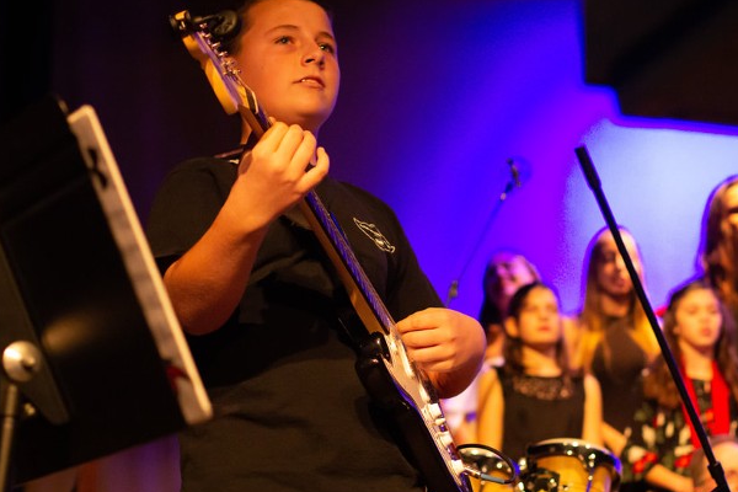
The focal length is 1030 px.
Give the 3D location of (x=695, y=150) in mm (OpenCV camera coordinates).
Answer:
(1870, -546, 5803)

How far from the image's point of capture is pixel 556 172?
18.5 ft

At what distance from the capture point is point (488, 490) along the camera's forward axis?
347cm

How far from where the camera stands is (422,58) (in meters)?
5.31

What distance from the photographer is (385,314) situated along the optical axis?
1.85 m

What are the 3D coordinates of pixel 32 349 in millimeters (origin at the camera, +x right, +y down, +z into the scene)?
(-415, 128, 1287)

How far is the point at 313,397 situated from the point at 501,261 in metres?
3.78

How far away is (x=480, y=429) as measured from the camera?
4.48 metres

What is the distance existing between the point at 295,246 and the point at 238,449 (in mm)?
390

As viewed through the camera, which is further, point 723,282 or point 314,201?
point 723,282

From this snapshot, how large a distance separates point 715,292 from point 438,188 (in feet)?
5.06

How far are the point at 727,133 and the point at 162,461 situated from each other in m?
3.71

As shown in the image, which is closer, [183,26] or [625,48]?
[183,26]

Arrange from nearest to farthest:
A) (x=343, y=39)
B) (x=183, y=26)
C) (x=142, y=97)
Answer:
(x=183, y=26) → (x=142, y=97) → (x=343, y=39)

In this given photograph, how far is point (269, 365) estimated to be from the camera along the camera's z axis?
1.68 m

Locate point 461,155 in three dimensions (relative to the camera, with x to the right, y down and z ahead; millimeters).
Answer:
(486, -474, 5352)

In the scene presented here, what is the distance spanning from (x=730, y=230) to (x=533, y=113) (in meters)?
1.23

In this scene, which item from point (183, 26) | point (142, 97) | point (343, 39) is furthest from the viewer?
point (343, 39)

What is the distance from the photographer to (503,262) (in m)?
5.36

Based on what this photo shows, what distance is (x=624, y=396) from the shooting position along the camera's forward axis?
479 cm

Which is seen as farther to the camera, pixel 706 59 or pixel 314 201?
pixel 706 59

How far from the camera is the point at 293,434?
163 cm

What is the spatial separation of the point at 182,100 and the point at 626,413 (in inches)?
96.1
